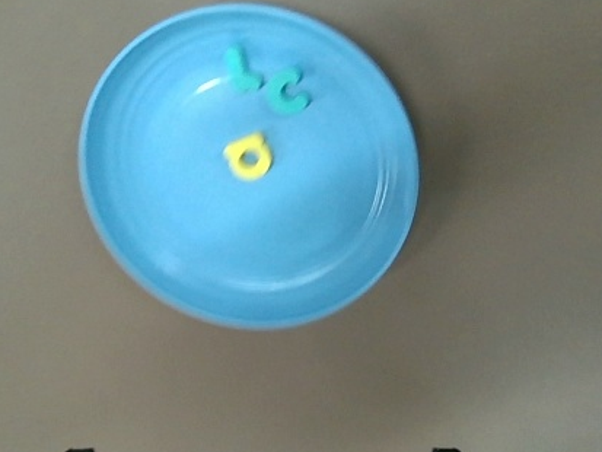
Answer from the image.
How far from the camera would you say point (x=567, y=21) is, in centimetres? 30.5
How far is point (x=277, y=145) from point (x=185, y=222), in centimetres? 7.9
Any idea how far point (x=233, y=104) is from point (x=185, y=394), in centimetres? 22.8
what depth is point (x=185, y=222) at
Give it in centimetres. 36.4
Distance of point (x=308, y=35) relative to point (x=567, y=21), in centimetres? 14.0
